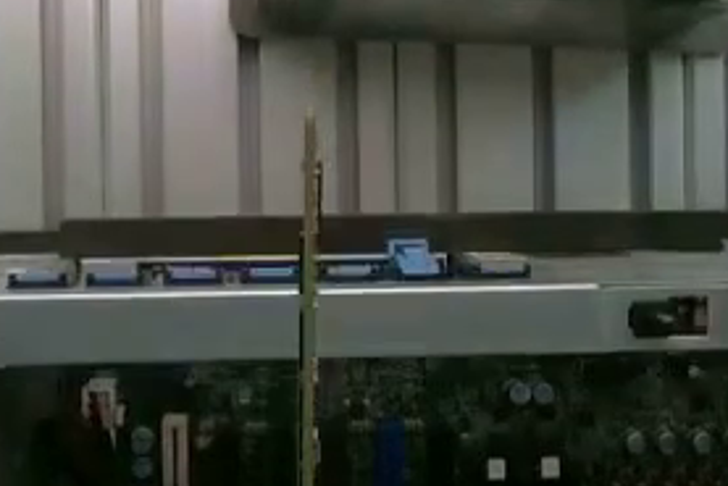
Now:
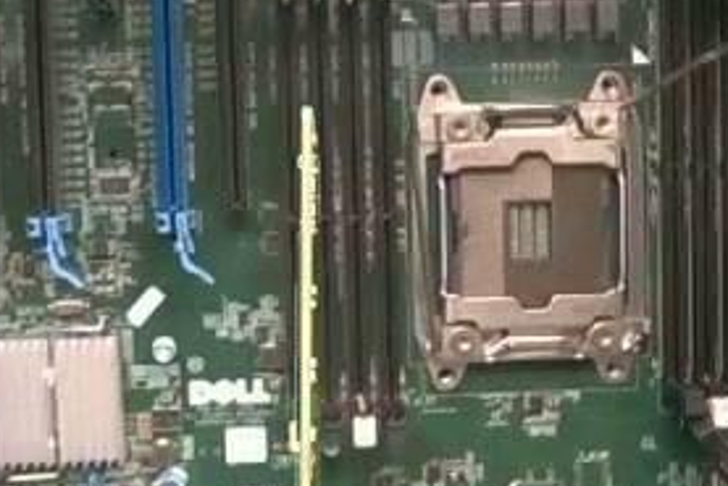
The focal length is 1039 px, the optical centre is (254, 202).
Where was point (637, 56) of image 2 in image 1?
out of view
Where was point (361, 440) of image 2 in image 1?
out of view
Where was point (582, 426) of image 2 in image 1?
out of view
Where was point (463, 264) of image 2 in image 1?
out of view
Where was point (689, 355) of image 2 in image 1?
out of view
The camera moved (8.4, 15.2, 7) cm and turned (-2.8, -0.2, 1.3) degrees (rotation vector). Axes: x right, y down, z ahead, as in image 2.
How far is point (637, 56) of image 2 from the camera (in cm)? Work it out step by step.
Match in image 1: out of view, so can't triangulate
Depth by eye ≈ 33.9 cm
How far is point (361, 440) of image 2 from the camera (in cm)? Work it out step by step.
Match in image 1: out of view, so can't triangulate
Depth by eye ≈ 32.5 cm
